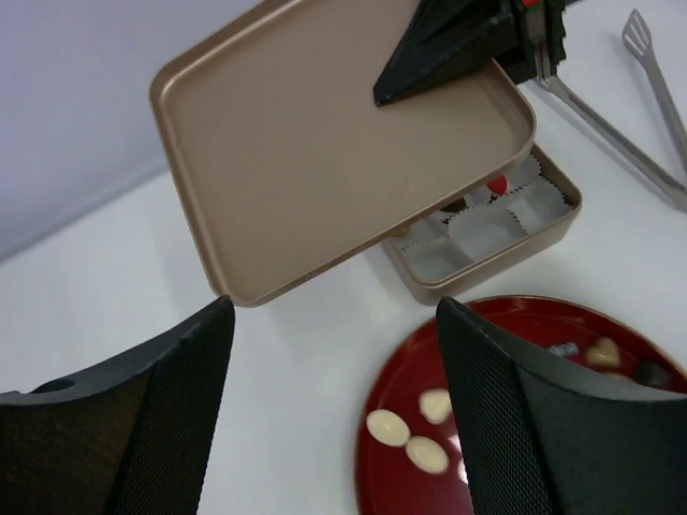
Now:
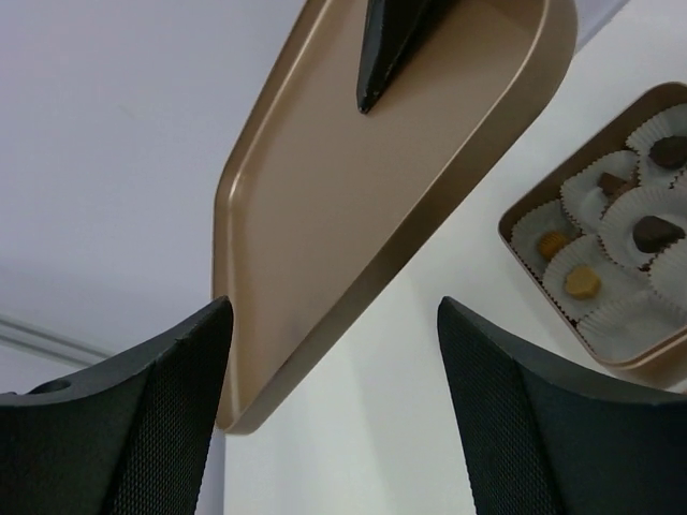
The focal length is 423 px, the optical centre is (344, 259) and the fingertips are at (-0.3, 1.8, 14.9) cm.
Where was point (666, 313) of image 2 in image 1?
[453, 253]
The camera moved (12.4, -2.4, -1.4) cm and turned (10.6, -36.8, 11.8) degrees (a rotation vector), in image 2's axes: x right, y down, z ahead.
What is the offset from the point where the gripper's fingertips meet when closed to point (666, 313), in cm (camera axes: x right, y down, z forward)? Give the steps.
Match in image 1: (453, 253)
Lens distortion: small
With the camera's turn undone = (453, 253) rotated by (-10.6, 36.8, -11.8) degrees = (878, 279)
Disparity in x = 878 - 666 = 212 px
Pixels from centre = 878 - 344 = 534 px
Depth = (focal length · move right - pixels from centre · move ahead) / disparity = (423 · 12.4 - 534 · (-1.4)) / 212 = (5245.2 - (-747.6)) / 212 = 5992.8 / 212 = 28.3 cm
Right of the camera ≈ 21.8 cm
Down from the camera ≈ 3.7 cm
Offset = (right, down, depth) - fingertips = (21.8, 3.7, 28.3) - (-0.3, 1.8, 14.9) = (22.1, 1.9, 13.4) cm
Would the fingertips close on that exact spot? no
